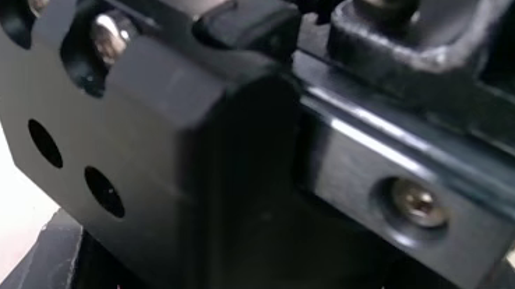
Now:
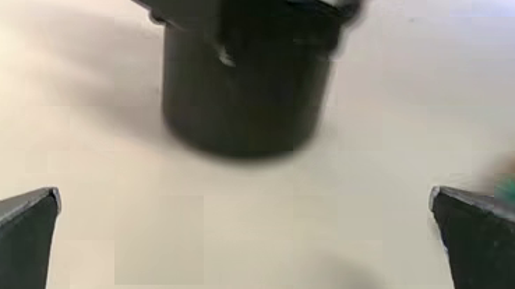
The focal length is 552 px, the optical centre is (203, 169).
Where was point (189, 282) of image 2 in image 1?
out of view
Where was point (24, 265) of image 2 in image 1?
on the gripper
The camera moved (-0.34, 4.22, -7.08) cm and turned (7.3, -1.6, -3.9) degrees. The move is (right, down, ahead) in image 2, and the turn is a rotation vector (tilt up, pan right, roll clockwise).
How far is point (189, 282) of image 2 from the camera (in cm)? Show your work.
In image 1: out of view, so can't triangulate
Depth by eye ≈ 11.9 cm
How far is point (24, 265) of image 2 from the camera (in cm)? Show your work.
In image 1: it moves with the camera, so can't triangulate
Depth by eye ≈ 8.6 cm
